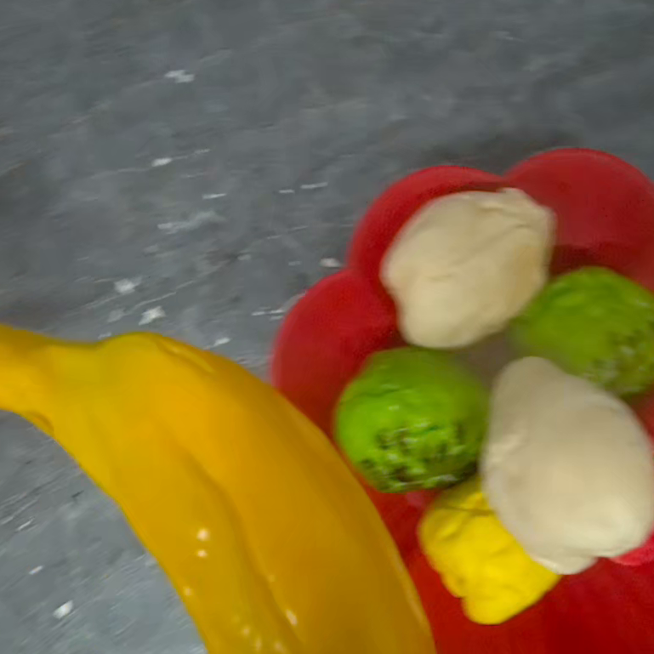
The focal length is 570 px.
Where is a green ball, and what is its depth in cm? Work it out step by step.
Position in the image: (413, 410)
Edge pixels: (411, 347), (411, 490)
Span in the image = 490 - 347 = 143 px
Real span ≈ 6.4 cm
Depth = focal length × real span / span in the image = 570 × 6.4 / 143 = 25.5 cm
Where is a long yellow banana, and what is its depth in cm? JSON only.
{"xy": [209, 470], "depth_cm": 8.0}
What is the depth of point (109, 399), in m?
0.09
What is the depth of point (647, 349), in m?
0.26
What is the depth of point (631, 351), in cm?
25.5
